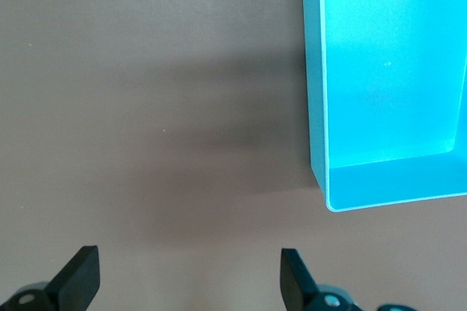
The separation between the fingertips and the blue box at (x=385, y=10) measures 16.3 in.
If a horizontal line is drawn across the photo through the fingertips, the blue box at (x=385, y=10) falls above it.
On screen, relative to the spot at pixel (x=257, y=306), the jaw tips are higher.
